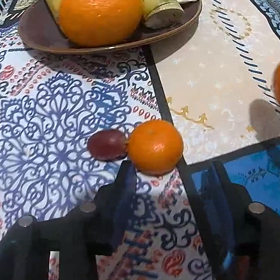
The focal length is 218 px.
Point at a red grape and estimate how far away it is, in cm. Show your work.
Pixel: (107, 144)
Edge pixels: (107, 129), (107, 161)
Apparent size = 161 - 129 = 32 px
Real size ~ 2.0 cm
Depth = focal length * real size / apparent size = 218 * 2.0 / 32 = 13.6 cm
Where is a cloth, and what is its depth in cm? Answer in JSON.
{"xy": [39, 110], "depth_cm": 14.0}
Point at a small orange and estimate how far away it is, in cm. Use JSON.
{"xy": [156, 147], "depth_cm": 12.2}
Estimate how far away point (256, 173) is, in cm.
14.4
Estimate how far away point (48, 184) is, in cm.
11.7
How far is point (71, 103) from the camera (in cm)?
14.9
